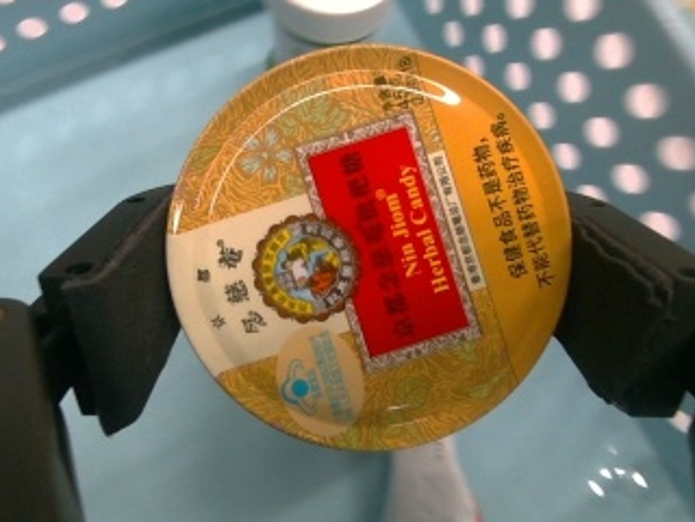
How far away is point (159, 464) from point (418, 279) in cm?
12.2

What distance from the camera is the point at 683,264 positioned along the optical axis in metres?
0.07

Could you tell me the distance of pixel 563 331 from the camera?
0.09 metres

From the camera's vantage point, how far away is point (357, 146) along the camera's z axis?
0.07 metres

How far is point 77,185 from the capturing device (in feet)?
0.54

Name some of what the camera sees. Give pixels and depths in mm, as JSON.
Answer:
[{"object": "round yellow candy tin", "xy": [368, 218], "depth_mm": 75}]

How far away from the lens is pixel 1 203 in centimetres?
16.1

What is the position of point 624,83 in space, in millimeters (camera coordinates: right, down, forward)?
(69, -44, 120)

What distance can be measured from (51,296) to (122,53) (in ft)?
0.49

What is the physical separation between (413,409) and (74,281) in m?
0.05

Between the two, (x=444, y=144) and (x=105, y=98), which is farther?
(x=105, y=98)

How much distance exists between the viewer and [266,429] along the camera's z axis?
0.16m

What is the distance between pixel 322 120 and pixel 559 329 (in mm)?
56

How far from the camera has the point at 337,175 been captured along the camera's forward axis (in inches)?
2.93

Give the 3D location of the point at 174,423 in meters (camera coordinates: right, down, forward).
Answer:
(-0.057, 0.054, 0.153)

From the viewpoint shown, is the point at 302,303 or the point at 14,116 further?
the point at 14,116

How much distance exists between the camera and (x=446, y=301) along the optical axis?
7.6 cm
